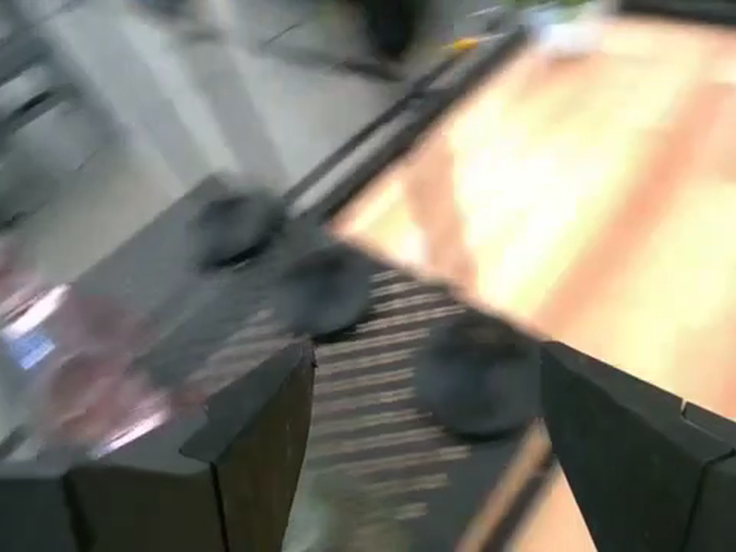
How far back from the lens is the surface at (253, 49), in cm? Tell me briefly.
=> Measured from the camera, the surface at (253, 49) is 280.5 cm away.
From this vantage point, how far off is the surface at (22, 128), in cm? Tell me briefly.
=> From the lens, the surface at (22, 128) is about 274.0 cm away.
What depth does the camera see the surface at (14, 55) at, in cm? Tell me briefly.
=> Looking through the camera, the surface at (14, 55) is about 216.7 cm away.
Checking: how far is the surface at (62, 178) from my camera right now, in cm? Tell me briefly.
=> The surface at (62, 178) sits 239.0 cm from the camera.
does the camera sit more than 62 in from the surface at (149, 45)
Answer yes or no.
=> yes
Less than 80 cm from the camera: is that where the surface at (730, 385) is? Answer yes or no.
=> yes
